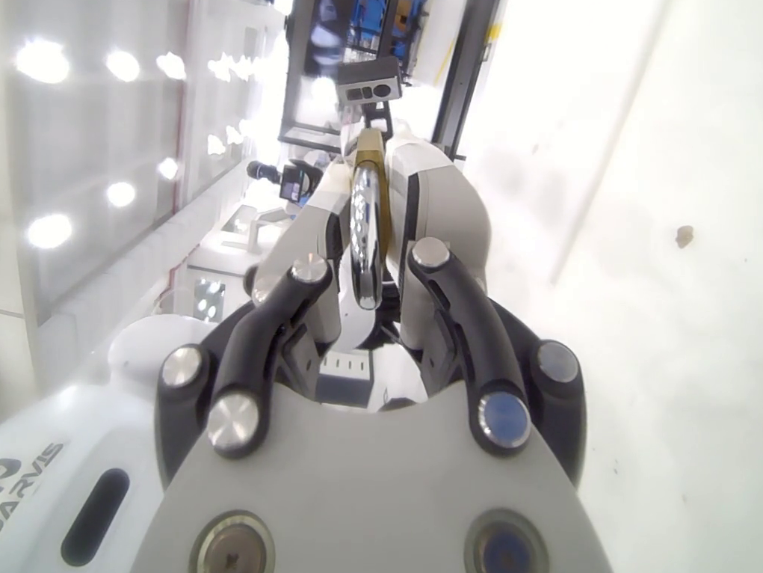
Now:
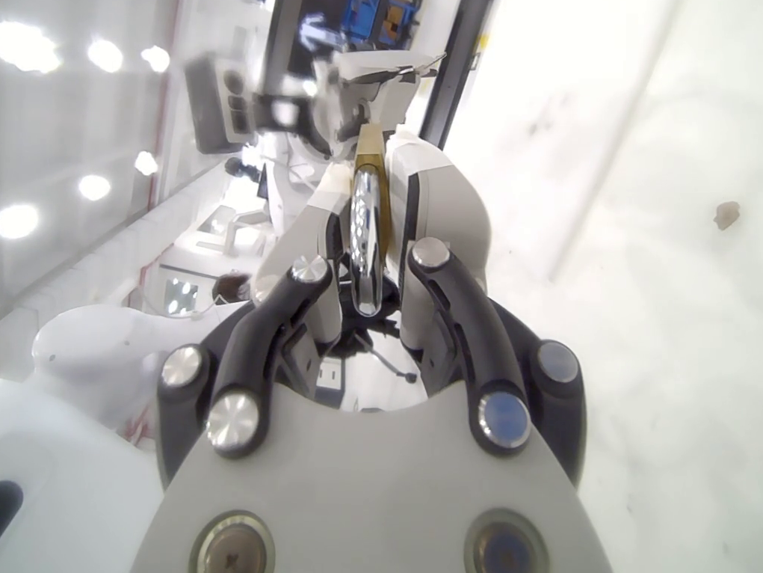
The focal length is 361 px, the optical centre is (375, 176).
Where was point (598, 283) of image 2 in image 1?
[593, 282]
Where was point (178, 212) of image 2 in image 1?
[202, 214]
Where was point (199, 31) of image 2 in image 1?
[210, 35]
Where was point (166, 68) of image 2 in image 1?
[181, 74]
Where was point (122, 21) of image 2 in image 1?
[136, 31]
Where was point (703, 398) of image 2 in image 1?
[672, 376]
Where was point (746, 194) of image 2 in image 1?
[704, 213]
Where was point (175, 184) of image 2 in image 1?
[197, 186]
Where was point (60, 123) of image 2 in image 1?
[85, 135]
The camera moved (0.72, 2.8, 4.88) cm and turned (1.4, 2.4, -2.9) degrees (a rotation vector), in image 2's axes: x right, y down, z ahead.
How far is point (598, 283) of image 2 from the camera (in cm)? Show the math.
Match in image 1: (593, 282)
Lens distortion: too large to triangulate
Depth by eye ≈ 23.7 cm
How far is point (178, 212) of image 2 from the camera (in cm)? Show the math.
Match in image 1: (202, 214)
Lens distortion: small
Corrected for the turn = (202, 214) rotated by (-1.4, -2.4, 2.9) degrees = (181, 214)
Disparity in x = 181 - 178 = 3 px, too small to triangulate
Depth by eye ≈ 539.3 cm
